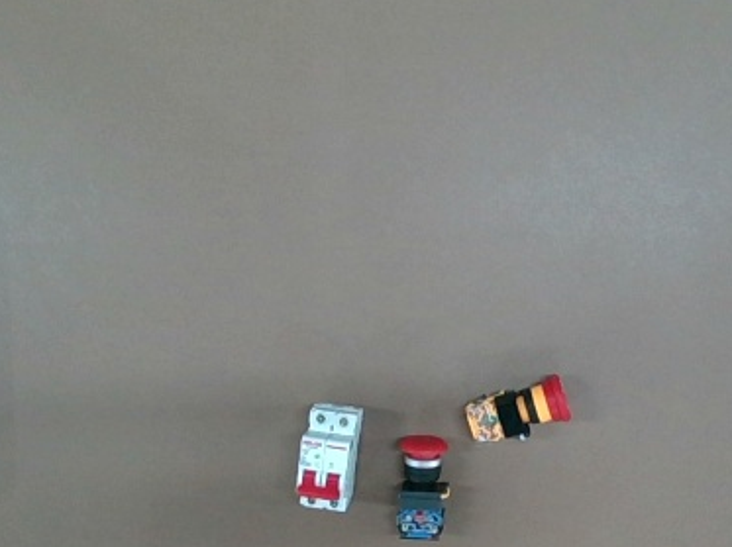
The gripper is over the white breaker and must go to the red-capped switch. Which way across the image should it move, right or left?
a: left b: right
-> b
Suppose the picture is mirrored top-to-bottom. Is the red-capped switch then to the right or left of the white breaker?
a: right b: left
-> a
